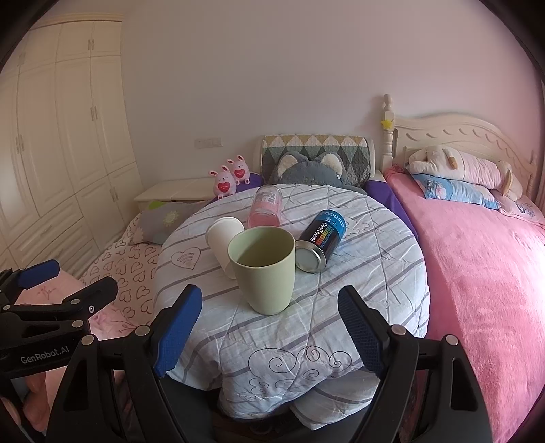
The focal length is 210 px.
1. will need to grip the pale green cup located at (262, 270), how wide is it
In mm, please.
The pale green cup located at (262, 270) has a width of 70 mm.
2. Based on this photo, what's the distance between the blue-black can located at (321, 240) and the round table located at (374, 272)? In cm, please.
Taking depth into account, the blue-black can located at (321, 240) and the round table located at (374, 272) are 10.7 cm apart.
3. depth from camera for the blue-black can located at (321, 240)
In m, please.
The blue-black can located at (321, 240) appears at a camera distance of 0.314 m.
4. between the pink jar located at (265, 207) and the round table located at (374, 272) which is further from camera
In terms of distance to the camera, between the pink jar located at (265, 207) and the round table located at (374, 272) the larger belongs to the pink jar.
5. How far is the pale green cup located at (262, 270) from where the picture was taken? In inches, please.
The estimated depth of the pale green cup located at (262, 270) from the camera is 8.3 in.
